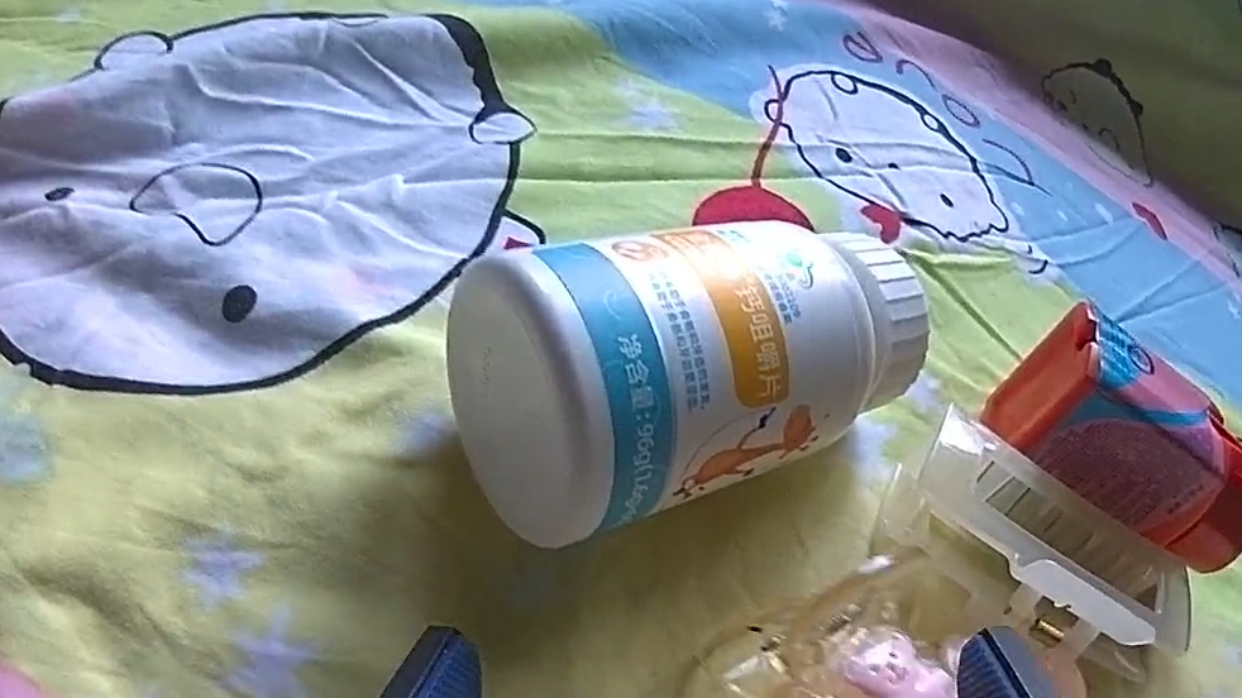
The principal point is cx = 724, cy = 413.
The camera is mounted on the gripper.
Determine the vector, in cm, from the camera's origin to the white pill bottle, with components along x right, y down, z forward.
(-0.6, -0.7, 12.2)
